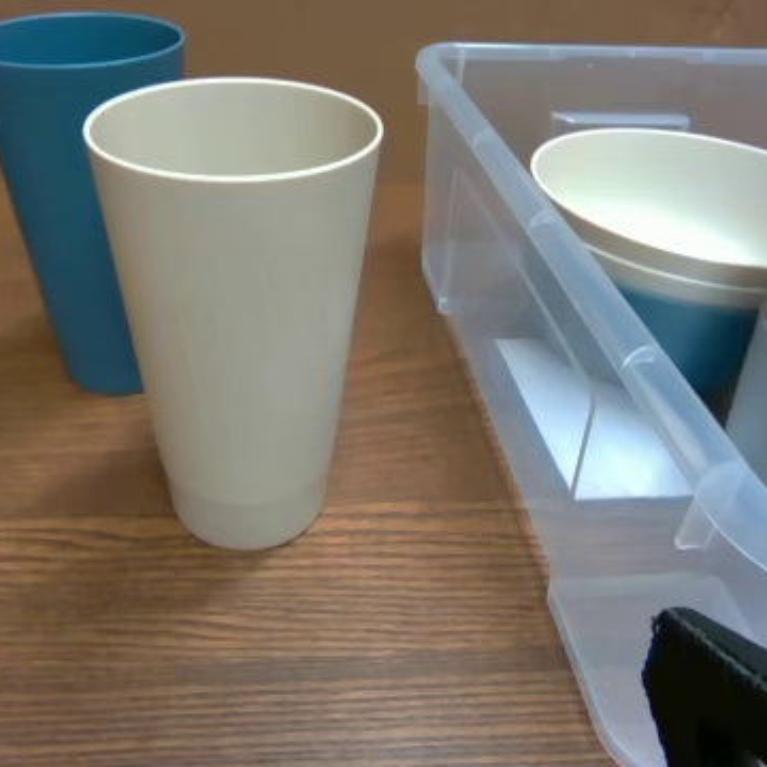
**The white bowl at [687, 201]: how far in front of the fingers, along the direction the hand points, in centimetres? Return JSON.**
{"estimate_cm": 35.4}

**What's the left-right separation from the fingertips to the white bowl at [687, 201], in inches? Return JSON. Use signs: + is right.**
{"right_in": 8.9}

